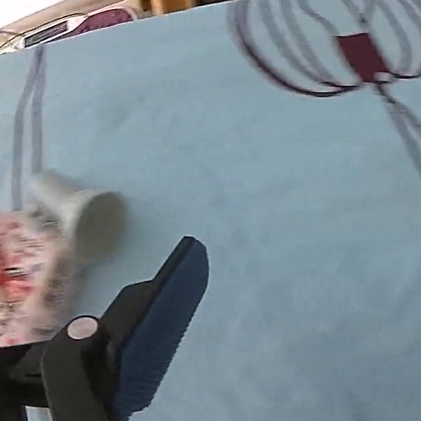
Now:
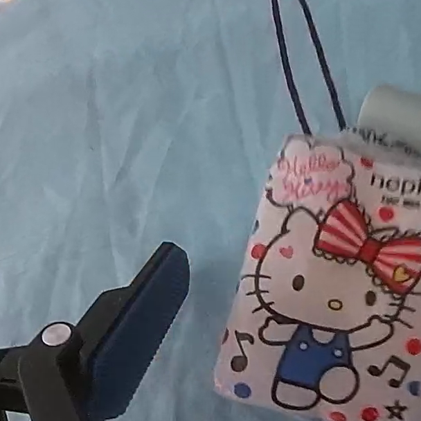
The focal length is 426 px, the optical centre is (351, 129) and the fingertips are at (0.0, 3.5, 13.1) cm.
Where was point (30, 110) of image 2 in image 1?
out of view
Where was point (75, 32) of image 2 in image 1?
out of view
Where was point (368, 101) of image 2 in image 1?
[33, 183]
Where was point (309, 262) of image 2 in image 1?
out of view
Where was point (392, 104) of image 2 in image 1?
[44, 185]
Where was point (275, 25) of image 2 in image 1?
[18, 122]
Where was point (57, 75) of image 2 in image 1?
out of view
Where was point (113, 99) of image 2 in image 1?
out of view
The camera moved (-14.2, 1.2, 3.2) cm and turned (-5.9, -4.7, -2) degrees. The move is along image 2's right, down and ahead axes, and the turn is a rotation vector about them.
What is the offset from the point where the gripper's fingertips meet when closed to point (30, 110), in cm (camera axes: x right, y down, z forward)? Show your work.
In image 1: out of view, so can't triangulate
Depth by eye ≈ 13.8 cm
Right of the camera ≈ -13.1 cm
Down from the camera ≈ -0.8 cm
From the fingertips = (right, down, depth) − fingertips = (-13.1, -0.8, 13.8) − (0.0, 3.5, 13.1) = (-13.1, -4.3, 0.7) cm
Between the fingers? no
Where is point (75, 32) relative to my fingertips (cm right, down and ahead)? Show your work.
In image 1: out of view, so can't triangulate
Depth by eye ≈ 16.0 cm
Right of the camera ≈ -12.5 cm
Down from the camera ≈ -4.4 cm
From the fingertips = (right, down, depth) − fingertips = (-12.5, -4.4, 16.0) − (0.0, 3.5, 13.1) = (-12.5, -7.9, 2.9) cm
Between the fingers? no
